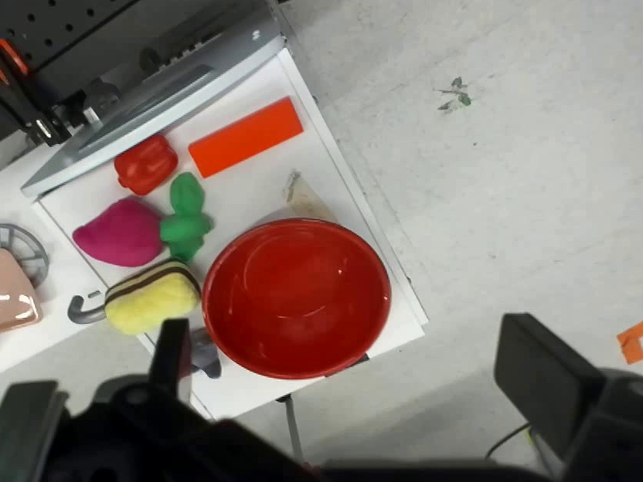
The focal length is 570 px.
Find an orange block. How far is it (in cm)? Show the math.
Pixel: (246, 137)
Edges: (195, 163), (297, 113)
Size in pixels = sqrt((297 - 195)**2 + (163 - 113)**2) = 114 px
True size ~ 9.0 cm
Distance = focal length * true size / size in pixels = 570 * 9.0 / 114 = 45.0 cm
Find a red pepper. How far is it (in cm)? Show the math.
Pixel: (147, 164)
Edges: (120, 183), (172, 148)
Size in pixels = sqrt((172 - 120)**2 + (183 - 148)**2) = 63 px
True size ~ 4.9 cm
Distance = focal length * true size / size in pixels = 570 * 4.9 / 63 = 44.3 cm
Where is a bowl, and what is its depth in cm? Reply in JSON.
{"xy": [295, 297], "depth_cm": 53.5}
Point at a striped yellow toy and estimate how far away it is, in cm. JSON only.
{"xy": [152, 301], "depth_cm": 48.6}
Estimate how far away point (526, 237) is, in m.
1.398
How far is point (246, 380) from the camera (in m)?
0.583
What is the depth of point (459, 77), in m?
1.212
